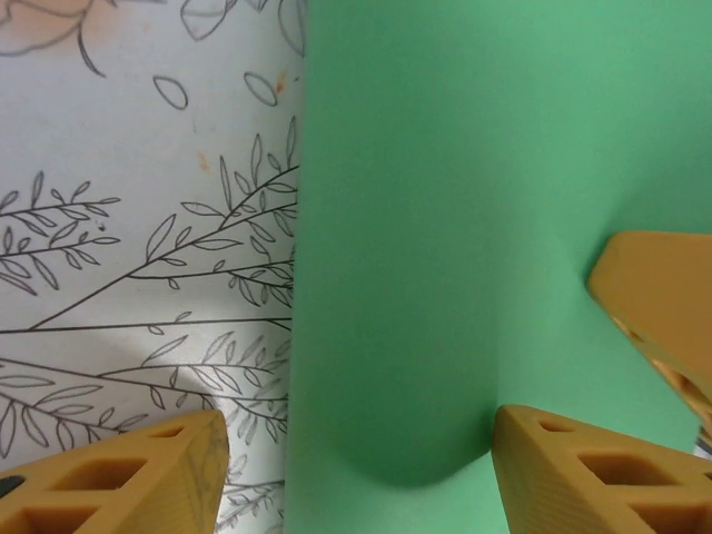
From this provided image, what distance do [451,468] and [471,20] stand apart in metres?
0.098

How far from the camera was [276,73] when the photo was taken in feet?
0.262

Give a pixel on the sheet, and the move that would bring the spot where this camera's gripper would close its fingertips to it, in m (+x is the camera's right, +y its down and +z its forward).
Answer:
(467, 200), offset (0.022, -0.049, -0.004)

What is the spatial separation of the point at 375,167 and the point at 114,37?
47mm

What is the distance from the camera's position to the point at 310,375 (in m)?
0.090

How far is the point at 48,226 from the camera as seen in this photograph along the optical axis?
0.067 meters

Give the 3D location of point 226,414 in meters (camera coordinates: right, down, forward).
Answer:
(-0.027, 0.032, 0.096)

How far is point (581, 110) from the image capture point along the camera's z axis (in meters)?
0.094

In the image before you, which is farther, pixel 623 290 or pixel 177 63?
pixel 623 290

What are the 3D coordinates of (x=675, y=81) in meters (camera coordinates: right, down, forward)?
(0.076, -0.043, 0.102)

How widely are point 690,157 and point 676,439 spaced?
7.7cm

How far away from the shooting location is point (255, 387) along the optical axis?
0.322ft

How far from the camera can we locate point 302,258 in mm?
87

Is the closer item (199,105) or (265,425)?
(199,105)

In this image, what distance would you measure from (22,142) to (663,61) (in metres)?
0.127

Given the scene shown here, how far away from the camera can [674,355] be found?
0.266 ft

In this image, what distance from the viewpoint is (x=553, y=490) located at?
67 millimetres

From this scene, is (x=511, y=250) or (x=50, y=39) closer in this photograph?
(x=50, y=39)
